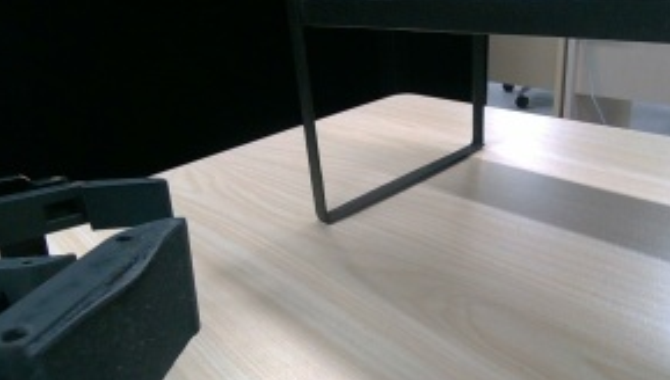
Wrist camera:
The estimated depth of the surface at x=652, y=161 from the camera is 47.0 centimetres.
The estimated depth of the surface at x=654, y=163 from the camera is 46.5 centimetres.
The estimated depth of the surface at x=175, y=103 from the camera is 130.4 centimetres.
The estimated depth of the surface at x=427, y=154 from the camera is 56.7 centimetres.
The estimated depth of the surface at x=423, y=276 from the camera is 34.8 centimetres.
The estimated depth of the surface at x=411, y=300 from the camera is 32.7 centimetres.
